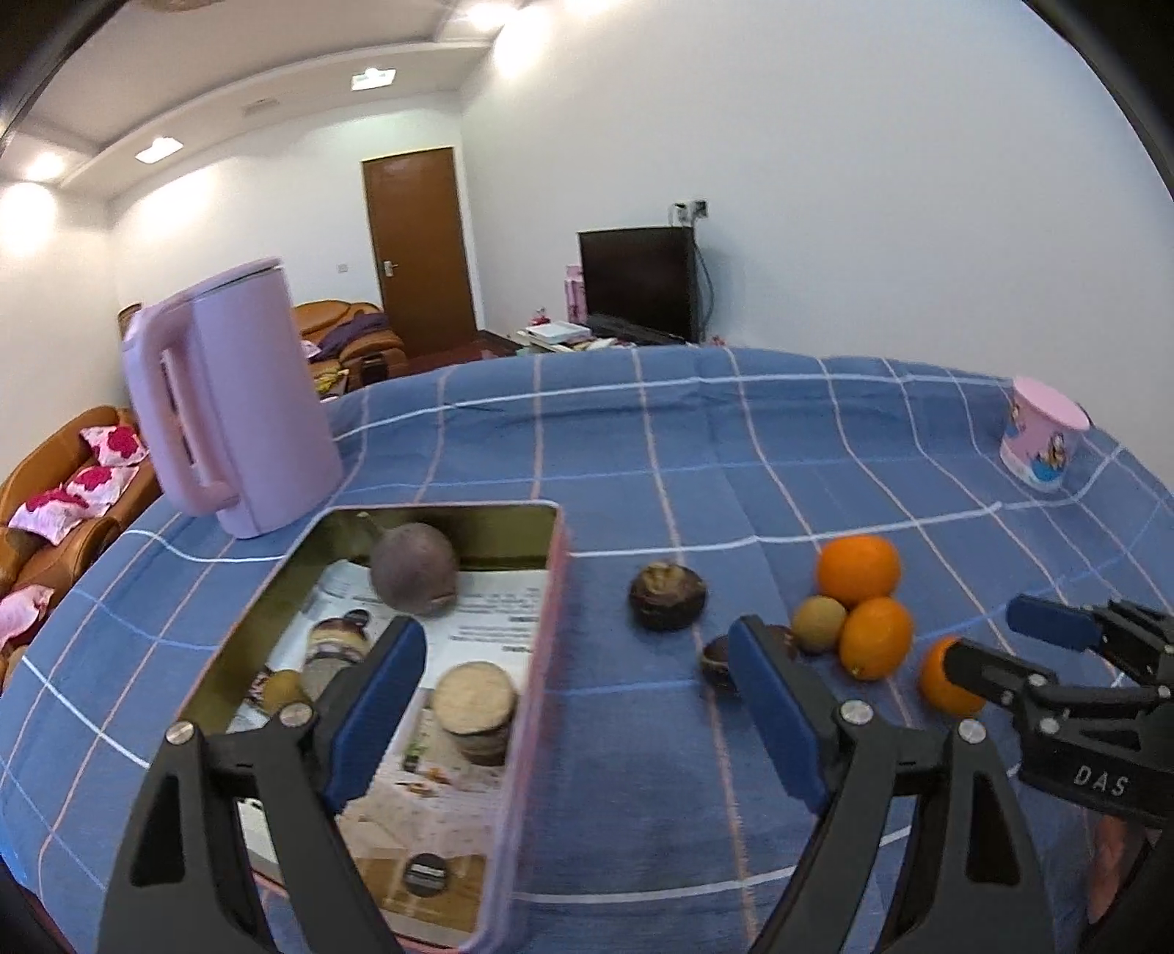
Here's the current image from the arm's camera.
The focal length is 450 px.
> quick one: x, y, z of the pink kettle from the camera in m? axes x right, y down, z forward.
(-0.258, -0.058, 0.267)
